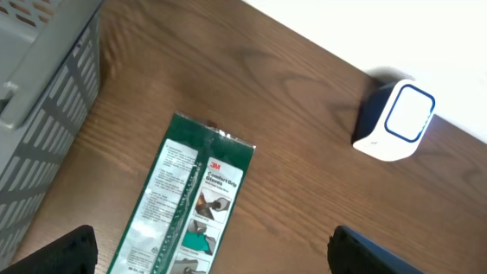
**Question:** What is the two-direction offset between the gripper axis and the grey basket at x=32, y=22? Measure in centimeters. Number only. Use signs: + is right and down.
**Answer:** -23.4, -5.1

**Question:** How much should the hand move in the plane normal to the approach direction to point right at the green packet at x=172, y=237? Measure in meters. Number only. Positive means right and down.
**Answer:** -0.055, 0.224

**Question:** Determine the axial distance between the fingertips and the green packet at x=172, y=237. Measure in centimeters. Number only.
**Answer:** 22.5

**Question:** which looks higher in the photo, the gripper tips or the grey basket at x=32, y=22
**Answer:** the grey basket at x=32, y=22

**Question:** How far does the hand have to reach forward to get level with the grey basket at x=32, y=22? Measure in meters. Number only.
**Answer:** 0.323

